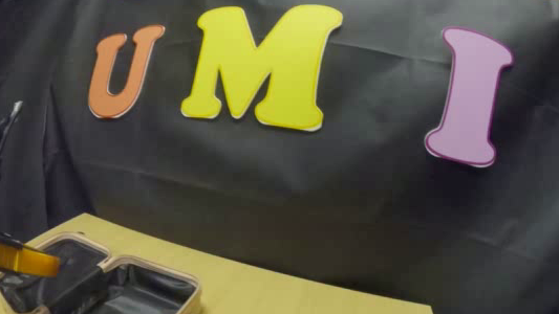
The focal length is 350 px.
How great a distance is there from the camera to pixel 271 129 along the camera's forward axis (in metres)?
0.763

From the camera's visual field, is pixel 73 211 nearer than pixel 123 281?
No

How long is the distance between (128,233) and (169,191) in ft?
0.740

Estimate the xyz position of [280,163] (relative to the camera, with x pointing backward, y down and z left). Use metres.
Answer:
(-0.758, 0.015, -0.003)

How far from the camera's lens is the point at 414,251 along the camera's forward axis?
2.300 ft

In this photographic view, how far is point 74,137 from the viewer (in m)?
0.991

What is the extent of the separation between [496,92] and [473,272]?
0.473m

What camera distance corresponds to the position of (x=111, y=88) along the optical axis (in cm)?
92.6

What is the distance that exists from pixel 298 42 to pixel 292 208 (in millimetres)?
426

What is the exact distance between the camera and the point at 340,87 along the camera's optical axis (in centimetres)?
70.8

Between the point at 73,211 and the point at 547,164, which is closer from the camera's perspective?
the point at 547,164

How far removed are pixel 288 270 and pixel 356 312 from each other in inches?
8.24

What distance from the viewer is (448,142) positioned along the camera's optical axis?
2.144ft

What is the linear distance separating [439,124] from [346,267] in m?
0.425

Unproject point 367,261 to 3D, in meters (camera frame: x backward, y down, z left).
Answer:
(-0.733, 0.264, -0.202)

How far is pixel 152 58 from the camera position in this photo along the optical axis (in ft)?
2.835

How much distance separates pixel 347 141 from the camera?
2.335 feet

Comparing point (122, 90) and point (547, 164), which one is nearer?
point (547, 164)

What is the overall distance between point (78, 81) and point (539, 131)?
127.8cm

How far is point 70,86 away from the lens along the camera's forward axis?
99.1 cm

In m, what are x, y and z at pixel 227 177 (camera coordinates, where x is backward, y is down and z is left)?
(-0.797, 0.049, 0.120)
